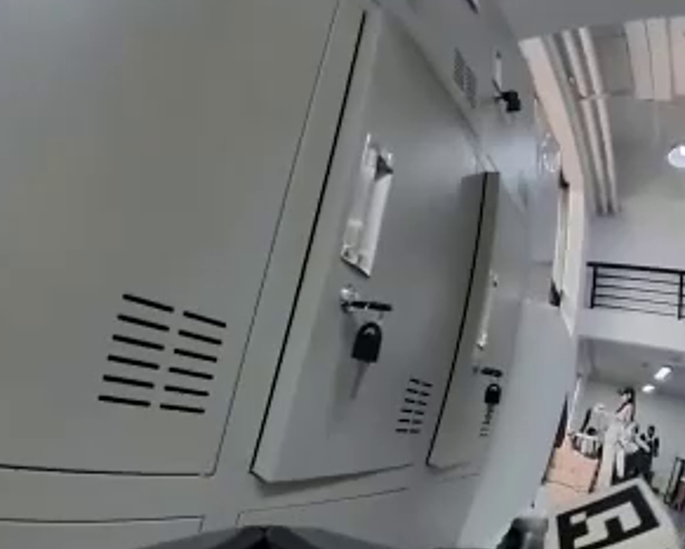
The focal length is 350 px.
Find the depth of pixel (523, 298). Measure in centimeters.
around 72.4 cm
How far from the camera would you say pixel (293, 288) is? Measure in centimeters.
around 24.7 cm
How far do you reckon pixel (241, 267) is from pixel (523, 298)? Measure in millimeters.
around 671 mm
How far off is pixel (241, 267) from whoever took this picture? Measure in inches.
around 8.5 in
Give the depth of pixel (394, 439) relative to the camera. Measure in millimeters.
around 347 mm
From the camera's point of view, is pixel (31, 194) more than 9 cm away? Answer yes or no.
yes
